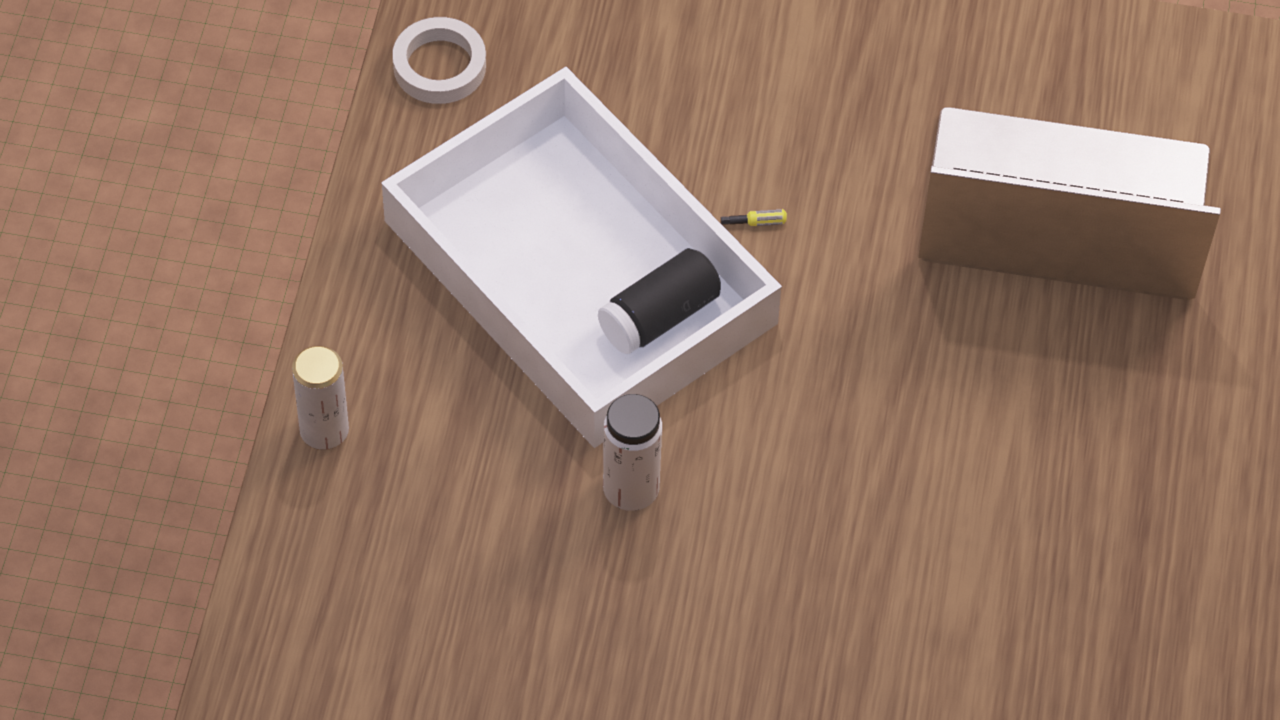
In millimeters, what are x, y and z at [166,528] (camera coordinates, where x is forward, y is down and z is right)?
(4780, 226, -635)

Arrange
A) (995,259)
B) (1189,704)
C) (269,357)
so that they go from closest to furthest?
(1189,704) → (995,259) → (269,357)

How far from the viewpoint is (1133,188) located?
13.256ft

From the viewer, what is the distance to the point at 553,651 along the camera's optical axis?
372.5 centimetres

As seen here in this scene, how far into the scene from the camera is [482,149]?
13.198 feet

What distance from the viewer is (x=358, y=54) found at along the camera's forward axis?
5211 millimetres

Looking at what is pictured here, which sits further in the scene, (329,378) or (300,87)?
(300,87)

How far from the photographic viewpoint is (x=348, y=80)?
17.013 ft

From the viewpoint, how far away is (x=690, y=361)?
3.866 m

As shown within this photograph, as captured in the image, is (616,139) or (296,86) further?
(296,86)

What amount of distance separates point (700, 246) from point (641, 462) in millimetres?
348

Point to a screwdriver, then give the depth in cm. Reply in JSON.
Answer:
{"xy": [757, 218], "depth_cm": 400.5}

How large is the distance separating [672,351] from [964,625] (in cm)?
43.0

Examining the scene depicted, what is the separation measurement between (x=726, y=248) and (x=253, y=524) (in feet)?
1.972

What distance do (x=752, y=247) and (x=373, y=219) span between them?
16.85 inches

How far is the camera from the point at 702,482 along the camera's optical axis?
151.10 inches

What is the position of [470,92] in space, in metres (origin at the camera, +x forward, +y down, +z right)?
(4.109, -0.309, -0.195)

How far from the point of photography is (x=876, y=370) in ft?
12.854
